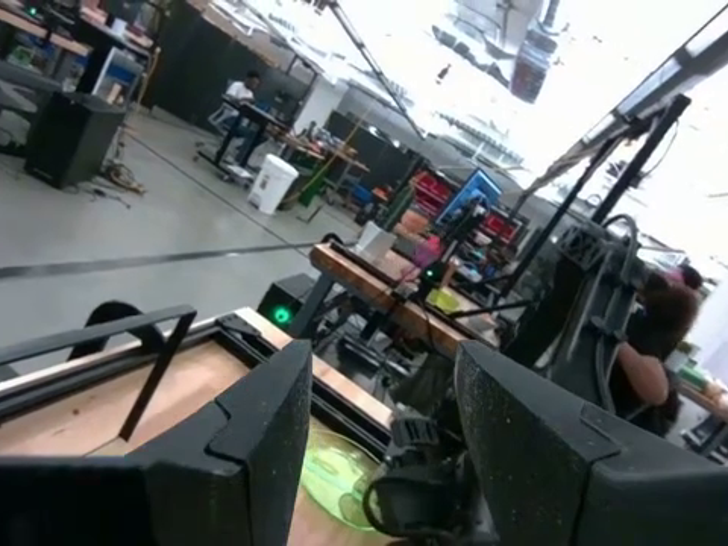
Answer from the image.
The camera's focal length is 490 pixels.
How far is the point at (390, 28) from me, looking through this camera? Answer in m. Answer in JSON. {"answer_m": 4.838}
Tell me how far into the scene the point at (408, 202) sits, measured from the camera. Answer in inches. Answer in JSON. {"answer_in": 84.1}
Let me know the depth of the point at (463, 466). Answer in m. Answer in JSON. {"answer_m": 0.472}
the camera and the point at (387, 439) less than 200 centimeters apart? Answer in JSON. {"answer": true}
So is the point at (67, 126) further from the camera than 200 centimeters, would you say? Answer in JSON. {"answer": true}
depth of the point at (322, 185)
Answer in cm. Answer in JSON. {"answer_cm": 513.8}
